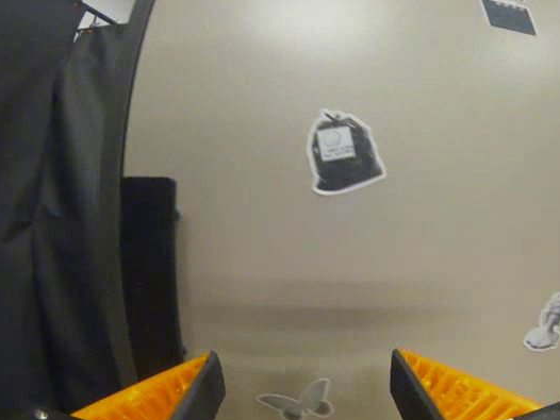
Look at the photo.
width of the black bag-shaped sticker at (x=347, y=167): 37 millimeters
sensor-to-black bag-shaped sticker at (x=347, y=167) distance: 192 millimeters
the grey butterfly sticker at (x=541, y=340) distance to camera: 194 millimeters
